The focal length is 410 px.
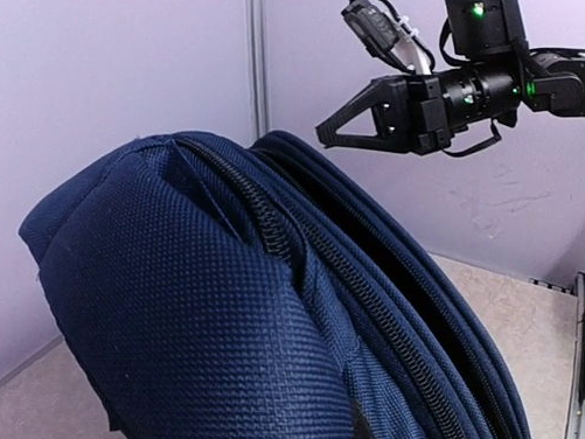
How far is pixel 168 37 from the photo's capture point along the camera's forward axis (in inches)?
25.61

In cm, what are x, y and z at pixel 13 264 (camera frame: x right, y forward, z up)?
(-41.1, 51.0, -6.8)

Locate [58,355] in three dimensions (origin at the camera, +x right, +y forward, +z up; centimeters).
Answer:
(-36.2, 54.6, -21.1)

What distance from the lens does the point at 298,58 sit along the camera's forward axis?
81.1 centimetres

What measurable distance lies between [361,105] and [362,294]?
271 millimetres

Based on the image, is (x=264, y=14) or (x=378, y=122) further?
(x=264, y=14)

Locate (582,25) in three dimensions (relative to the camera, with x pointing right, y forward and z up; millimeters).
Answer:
(462, 494, 310)

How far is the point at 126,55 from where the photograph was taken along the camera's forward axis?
0.589m

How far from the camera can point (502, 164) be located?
685 mm

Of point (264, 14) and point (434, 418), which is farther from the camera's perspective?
point (264, 14)

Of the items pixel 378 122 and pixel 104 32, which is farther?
pixel 104 32

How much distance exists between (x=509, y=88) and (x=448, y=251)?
0.547m

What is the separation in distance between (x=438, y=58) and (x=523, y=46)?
0.363m

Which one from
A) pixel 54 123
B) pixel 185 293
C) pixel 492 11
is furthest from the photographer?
pixel 54 123

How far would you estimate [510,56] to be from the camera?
32.9 centimetres

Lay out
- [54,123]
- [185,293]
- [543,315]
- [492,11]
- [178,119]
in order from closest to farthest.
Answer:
1. [185,293]
2. [492,11]
3. [54,123]
4. [543,315]
5. [178,119]

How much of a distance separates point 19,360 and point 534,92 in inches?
30.56

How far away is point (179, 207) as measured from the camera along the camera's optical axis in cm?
8.8

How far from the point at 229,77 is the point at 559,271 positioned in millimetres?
782

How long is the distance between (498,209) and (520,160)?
0.111 meters

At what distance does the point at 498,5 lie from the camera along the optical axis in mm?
305

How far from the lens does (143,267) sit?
81 mm

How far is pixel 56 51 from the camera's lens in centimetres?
48.6
